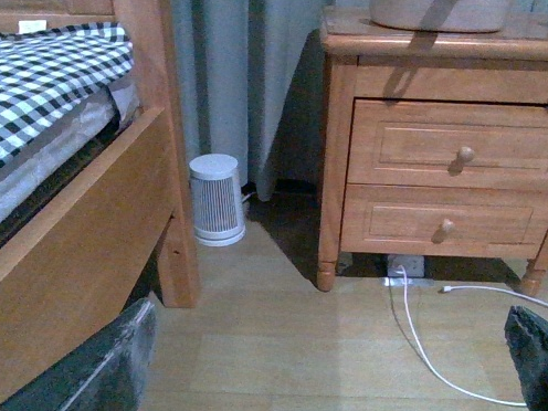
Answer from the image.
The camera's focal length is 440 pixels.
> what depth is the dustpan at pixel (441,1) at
About 62.8 cm.
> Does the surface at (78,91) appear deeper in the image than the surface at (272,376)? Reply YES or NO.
NO.
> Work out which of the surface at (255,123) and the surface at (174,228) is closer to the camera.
The surface at (174,228).
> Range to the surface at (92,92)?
About 47.1 cm.
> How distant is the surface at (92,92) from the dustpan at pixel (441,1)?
About 48.8 cm.
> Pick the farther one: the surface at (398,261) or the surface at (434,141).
The surface at (398,261).
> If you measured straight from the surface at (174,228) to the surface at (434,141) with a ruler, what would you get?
About 45.8 cm.
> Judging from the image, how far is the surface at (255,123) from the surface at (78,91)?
About 67.3 cm.
